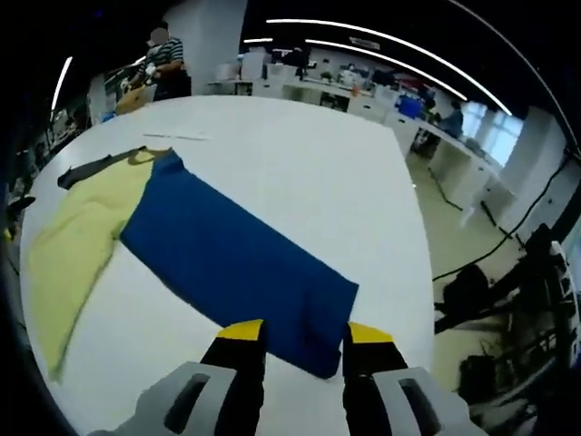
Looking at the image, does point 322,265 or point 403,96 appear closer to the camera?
point 322,265

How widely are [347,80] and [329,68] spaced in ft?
1.878

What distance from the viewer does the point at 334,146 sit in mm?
399

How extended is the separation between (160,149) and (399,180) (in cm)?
52.0

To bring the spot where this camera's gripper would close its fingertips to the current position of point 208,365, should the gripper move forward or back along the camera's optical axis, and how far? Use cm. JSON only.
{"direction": "back", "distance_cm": 7.3}

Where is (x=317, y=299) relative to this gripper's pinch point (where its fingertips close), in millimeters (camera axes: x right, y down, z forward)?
(3, 0, 25)

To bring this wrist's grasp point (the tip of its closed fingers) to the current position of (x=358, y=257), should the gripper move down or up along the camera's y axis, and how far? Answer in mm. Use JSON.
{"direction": "up", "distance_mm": 28}

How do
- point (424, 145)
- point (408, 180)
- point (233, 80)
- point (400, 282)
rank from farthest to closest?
point (424, 145), point (233, 80), point (408, 180), point (400, 282)

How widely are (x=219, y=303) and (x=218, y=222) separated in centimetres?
9.4

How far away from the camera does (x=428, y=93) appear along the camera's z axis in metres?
2.751

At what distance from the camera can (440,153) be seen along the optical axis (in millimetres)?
2128

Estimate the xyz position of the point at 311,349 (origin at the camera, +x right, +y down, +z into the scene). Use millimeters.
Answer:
(9, 84, 120)

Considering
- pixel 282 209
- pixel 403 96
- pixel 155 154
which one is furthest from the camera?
pixel 403 96

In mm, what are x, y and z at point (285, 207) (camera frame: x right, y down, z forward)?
(-18, -31, 237)

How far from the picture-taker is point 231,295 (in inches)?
5.73

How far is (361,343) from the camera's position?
8.0cm

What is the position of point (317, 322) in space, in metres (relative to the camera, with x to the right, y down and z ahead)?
(0.013, 0.068, 0.133)

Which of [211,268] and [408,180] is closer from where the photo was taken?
[211,268]

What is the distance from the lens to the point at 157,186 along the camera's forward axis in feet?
0.724

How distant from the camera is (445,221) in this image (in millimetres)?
1631

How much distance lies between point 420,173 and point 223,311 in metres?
2.903

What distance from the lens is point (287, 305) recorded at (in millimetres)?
149

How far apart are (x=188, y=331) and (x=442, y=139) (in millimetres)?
3319

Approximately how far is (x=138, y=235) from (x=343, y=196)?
27.6cm

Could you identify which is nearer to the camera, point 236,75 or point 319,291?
point 319,291

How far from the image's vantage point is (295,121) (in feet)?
1.622

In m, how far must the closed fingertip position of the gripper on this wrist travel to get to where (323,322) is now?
0.015
